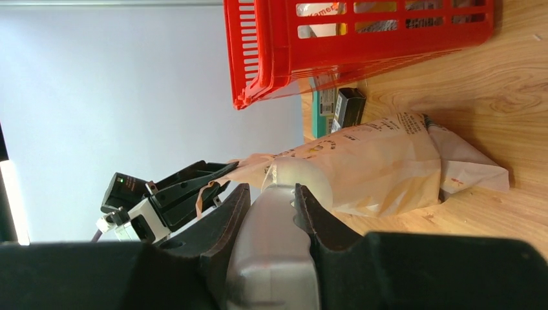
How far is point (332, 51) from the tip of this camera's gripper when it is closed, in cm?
13.2

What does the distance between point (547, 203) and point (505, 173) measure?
1.55 inches

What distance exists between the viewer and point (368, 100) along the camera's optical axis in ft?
1.700

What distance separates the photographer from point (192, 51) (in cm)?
89.3

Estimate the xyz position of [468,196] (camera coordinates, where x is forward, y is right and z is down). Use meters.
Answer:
(0.320, 0.230, 0.050)

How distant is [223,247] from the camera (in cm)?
6.7

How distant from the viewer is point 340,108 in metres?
0.548

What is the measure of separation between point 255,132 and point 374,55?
2.461ft

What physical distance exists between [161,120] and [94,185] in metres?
0.310

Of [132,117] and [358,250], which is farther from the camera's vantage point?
[132,117]

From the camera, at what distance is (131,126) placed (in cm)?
90.1

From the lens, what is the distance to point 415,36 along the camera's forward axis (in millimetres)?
242

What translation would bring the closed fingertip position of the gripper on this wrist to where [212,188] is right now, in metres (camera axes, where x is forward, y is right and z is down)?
(0.242, -0.077, 0.032)

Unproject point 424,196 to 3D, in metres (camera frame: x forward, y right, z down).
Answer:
(0.313, 0.175, 0.049)

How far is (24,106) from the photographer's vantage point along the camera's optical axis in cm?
83.9

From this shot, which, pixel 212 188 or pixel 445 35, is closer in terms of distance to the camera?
pixel 445 35

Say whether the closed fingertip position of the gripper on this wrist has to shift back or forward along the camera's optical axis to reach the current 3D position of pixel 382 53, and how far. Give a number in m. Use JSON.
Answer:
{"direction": "forward", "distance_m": 0.088}

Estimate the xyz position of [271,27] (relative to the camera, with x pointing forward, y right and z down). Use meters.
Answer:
(0.197, 0.000, -0.090)

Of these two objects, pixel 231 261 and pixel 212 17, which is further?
pixel 212 17

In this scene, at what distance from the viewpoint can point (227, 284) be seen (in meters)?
0.071

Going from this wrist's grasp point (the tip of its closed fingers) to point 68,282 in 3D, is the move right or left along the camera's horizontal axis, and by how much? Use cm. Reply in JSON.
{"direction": "left", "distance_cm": 1.7}

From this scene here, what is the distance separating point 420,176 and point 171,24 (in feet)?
2.823

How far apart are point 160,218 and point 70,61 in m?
0.748

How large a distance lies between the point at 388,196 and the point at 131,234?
0.308 meters

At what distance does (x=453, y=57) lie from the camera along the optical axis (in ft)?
1.054

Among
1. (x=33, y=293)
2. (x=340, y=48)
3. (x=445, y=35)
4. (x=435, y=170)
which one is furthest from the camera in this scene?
(x=435, y=170)

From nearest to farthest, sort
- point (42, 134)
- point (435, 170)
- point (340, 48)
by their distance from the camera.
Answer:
1. point (340, 48)
2. point (435, 170)
3. point (42, 134)
